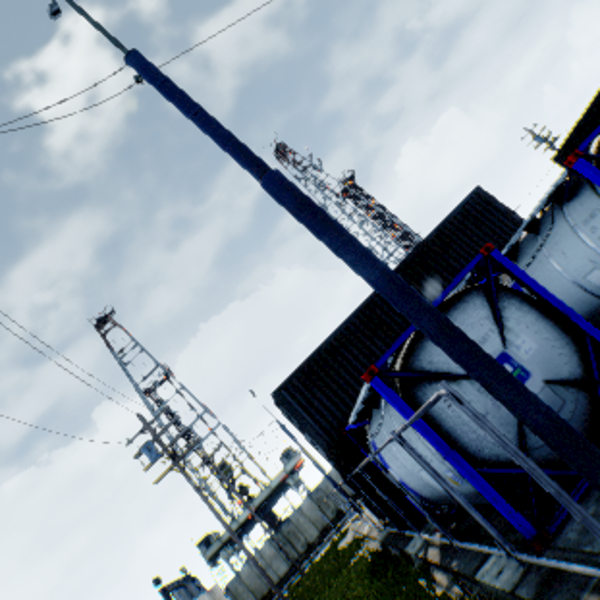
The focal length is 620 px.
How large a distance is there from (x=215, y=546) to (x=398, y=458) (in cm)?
5836

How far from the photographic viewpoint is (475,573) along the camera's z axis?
10561 millimetres

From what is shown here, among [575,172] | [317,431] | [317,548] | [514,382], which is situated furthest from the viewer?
[317,548]

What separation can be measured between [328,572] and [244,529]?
40923 mm

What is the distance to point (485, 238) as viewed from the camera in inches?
1007

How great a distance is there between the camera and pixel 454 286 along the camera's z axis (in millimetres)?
9872

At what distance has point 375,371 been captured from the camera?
374 inches

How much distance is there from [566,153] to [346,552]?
29.3 metres

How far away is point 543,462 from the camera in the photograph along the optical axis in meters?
9.28

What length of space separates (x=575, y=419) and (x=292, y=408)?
15.0 meters

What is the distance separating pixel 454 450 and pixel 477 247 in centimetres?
1756

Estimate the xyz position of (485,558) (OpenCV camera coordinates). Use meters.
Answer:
(2.83, 3.84, 10.73)

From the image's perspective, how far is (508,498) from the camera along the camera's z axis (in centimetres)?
935

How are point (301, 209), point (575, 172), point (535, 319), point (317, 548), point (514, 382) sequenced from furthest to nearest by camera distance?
point (317, 548) → point (575, 172) → point (535, 319) → point (301, 209) → point (514, 382)

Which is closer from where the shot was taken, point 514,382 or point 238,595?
point 514,382

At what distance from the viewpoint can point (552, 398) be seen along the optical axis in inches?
370

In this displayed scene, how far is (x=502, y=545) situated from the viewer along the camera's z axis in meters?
8.94

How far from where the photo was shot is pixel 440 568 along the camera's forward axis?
13734mm

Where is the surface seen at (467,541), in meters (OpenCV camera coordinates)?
(3.02, 4.22, 12.58)

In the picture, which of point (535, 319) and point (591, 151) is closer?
point (535, 319)

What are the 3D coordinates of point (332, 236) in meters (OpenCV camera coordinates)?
(0.35, -0.74, 6.79)

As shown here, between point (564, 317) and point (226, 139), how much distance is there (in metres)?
5.91

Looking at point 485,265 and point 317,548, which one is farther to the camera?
point 317,548
